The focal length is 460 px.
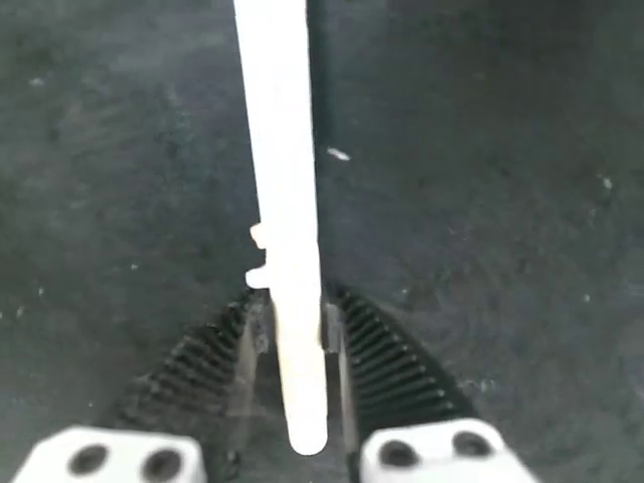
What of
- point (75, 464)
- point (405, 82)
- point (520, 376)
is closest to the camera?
point (75, 464)

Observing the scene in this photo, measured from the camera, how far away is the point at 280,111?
93 mm

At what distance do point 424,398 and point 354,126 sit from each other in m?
0.059

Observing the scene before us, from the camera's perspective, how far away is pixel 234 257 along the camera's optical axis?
11.8 centimetres

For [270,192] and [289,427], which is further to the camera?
[289,427]

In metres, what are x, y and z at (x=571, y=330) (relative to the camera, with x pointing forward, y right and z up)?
(0.124, 0.069, -0.025)

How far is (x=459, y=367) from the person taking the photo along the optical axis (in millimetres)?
132

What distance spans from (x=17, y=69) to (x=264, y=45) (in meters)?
0.056

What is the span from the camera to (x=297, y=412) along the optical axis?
133mm

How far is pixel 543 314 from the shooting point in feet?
0.400

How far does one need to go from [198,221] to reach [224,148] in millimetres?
21

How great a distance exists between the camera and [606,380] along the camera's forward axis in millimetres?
132

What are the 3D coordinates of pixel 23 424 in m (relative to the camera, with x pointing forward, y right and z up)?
(0.155, -0.099, -0.064)

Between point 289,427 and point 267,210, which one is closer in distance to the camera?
point 267,210

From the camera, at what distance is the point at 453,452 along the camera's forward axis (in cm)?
7.5

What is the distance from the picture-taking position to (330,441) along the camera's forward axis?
151mm

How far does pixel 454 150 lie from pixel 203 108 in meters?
0.057

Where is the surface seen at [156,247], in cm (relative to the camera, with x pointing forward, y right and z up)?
(11.8, -4.1, -0.3)

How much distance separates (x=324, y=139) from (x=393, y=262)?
3.7cm

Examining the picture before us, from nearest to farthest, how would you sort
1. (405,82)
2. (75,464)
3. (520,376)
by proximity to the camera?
(75,464) → (405,82) → (520,376)

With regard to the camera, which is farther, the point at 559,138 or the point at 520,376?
the point at 520,376

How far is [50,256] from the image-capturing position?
0.121 metres

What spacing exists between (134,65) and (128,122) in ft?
0.041
